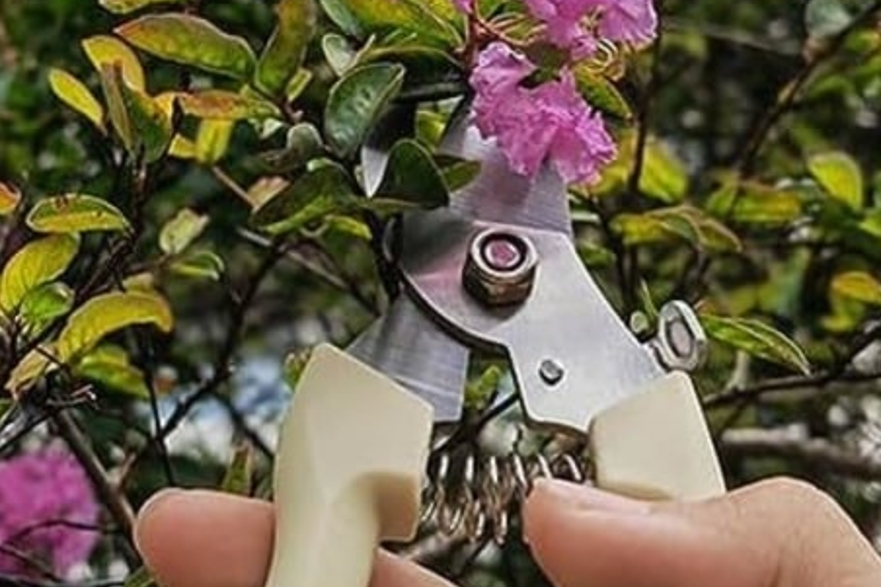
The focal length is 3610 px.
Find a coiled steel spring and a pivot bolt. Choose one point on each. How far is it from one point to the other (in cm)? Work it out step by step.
Coiled steel spring: at (488, 488), depth ≈ 56.9 cm
Pivot bolt: at (499, 268), depth ≈ 56.0 cm
Gap across the image ≈ 3.5 cm
Depth gap = 56.9 - 56.0 = 0.9 cm
Total distance = √(gap across the image² + depth gap²) = √(3.5² + 0.9²) = 3.6 cm
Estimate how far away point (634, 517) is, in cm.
53.4
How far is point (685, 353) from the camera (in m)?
0.559
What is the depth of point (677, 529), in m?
0.535
